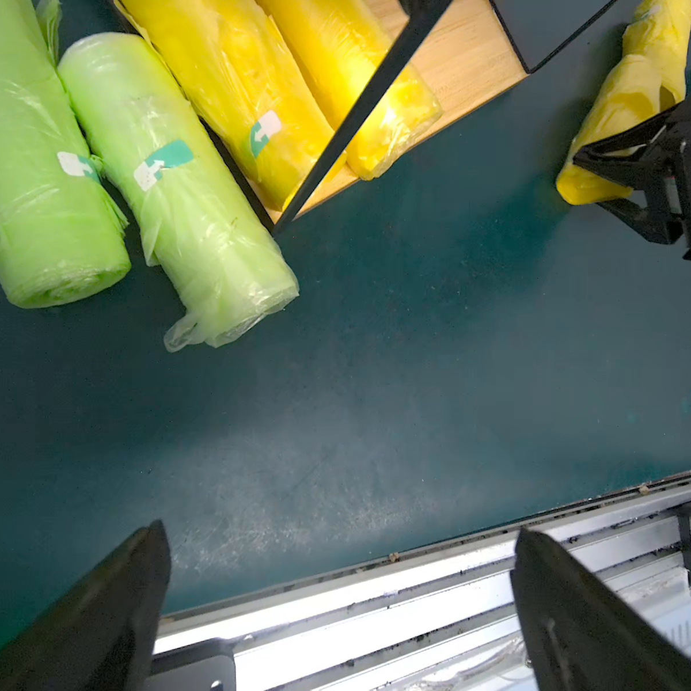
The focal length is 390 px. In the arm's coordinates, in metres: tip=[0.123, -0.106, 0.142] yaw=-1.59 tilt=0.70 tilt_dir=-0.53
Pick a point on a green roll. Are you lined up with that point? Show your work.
Green roll: at (50, 221)
Where the gripper would land if lowered straight down: (250, 459)
Offset right in the picture: about -0.090 m
Offset up in the picture: about 0.100 m
Picture right, in the arm's axes = (cos(yaw), sin(yaw)) = (cos(-1.59), sin(-1.59)) = (-0.019, -1.000)
Picture up, in the arm's axes = (-sin(yaw), cos(yaw)) = (1.000, -0.019)
Move = offset right * picture right + offset up * picture up = -0.090 * (-0.019, -1.000) + 0.100 * (1.000, -0.019) = (0.102, 0.088) m
New position = tip + move = (0.123, -0.106) + (0.102, 0.088) = (0.225, -0.018) m
Length of the move = sqrt(0.102^2 + 0.088^2) = 0.135 m
Lined up (within 0.02 m)? 0.135 >= 0.02, so no
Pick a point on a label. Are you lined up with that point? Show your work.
Label: at (173, 154)
Where the gripper would land if lowered straight down: (250, 459)
Offset right in the picture: about -0.046 m
Offset up in the picture: about 0.136 m
Picture right, in the arm's axes = (cos(yaw), sin(yaw)) = (cos(-1.59), sin(-1.59)) = (-0.019, -1.000)
Picture up, in the arm's axes = (-sin(yaw), cos(yaw)) = (1.000, -0.019)
Move = offset right * picture right + offset up * picture up = -0.046 * (-0.019, -1.000) + 0.136 * (1.000, -0.019) = (0.137, 0.043) m
New position = tip + move = (0.123, -0.106) + (0.137, 0.043) = (0.260, -0.063) m
Length of the move = sqrt(0.137^2 + 0.043^2) = 0.144 m
Lined up (within 0.02 m)? 0.144 >= 0.02, so no
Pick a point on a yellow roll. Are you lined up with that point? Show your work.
Yellow roll: at (219, 44)
Where the gripper would land if lowered straight down: (250, 459)
Offset right in the picture: about -0.029 m
Offset up in the picture: about 0.185 m
Picture right, in the arm's axes = (cos(yaw), sin(yaw)) = (cos(-1.59), sin(-1.59)) = (-0.019, -1.000)
Picture up, in the arm's axes = (-sin(yaw), cos(yaw)) = (1.000, -0.019)
Move = offset right * picture right + offset up * picture up = -0.029 * (-0.019, -1.000) + 0.185 * (1.000, -0.019) = (0.186, 0.025) m
New position = tip + move = (0.123, -0.106) + (0.186, 0.025) = (0.309, -0.081) m
Length of the move = sqrt(0.186^2 + 0.025^2) = 0.188 m
Lined up (within 0.02 m)? 0.188 >= 0.02, so no
